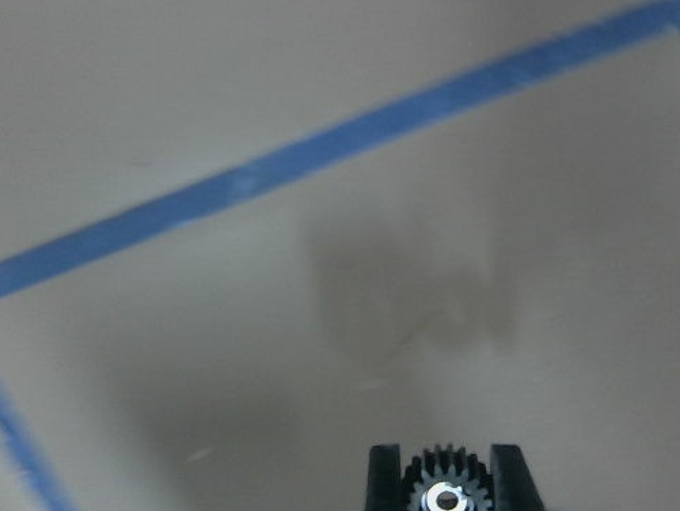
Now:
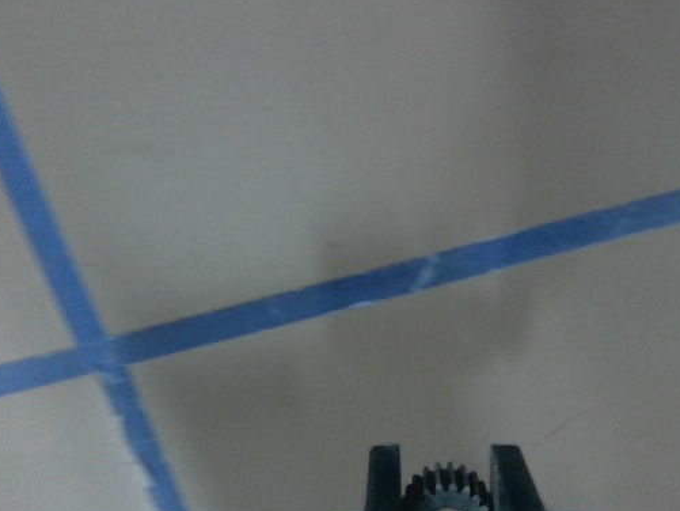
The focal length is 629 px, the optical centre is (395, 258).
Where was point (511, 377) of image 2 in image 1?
[354, 283]
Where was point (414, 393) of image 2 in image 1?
[257, 312]
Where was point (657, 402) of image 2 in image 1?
[513, 293]
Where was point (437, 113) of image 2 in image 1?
[223, 10]
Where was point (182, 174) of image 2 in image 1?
out of view
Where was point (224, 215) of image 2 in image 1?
[23, 146]
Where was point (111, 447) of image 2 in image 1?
out of view
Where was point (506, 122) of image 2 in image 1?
[298, 11]
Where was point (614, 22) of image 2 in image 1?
out of view
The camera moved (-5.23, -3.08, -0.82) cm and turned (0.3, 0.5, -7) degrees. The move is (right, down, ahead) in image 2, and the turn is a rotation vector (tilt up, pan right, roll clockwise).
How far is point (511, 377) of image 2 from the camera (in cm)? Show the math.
In image 1: (354, 283)
Lens distortion: small
Corrected for the turn = (354, 283) rotated by (-0.3, -0.5, 7) degrees = (346, 281)
Disparity in x = 346 - 511 = -165 px
Pixels from centre = 346 - 395 = -49 px
Depth = (focal length * move right - pixels from centre * move ahead) / disparity = (629 * (-5.23) - (-49) * (-0.82)) / (-165) = (-3289.67 - 40.18) / (-165) = -3329.85 / (-165) = 20.2 cm
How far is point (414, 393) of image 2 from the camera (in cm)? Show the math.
In image 1: (257, 312)
Lens distortion: small
Corrected for the turn = (257, 312) rotated by (-0.3, -0.5, 7) degrees = (245, 298)
Disparity in x = 245 - 414 = -169 px
Pixels from centre = 245 - 395 = -150 px
Depth = (focal length * move right - pixels from centre * move ahead) / disparity = (629 * (-5.23) - (-150) * (-0.82)) / (-169) = (-3289.67 - 123) / (-169) = -3412.67 / (-169) = 20.2 cm
